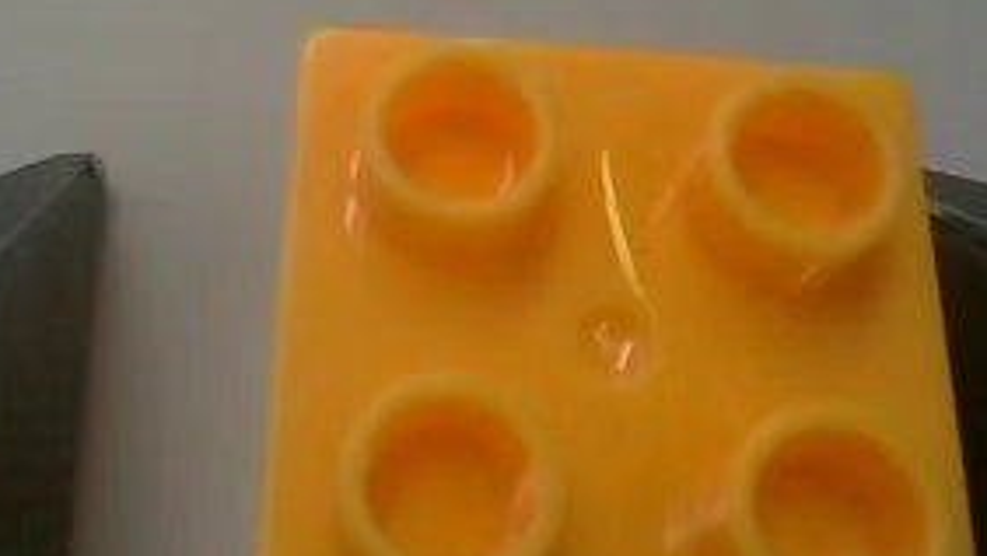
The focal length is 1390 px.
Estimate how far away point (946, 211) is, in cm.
8.5
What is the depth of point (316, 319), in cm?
7.5
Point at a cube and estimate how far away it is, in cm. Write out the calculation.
Pixel: (614, 375)
Endpoints: (274, 366), (954, 419)
Size in pixels = √((954 - 274)² + (419 - 366)²) = 682 px
Real size ≈ 3.5 cm
Depth = focal length × real size / size in pixels = 1390 × 3.5 / 682 = 7.1 cm
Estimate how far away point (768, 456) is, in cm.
6.9
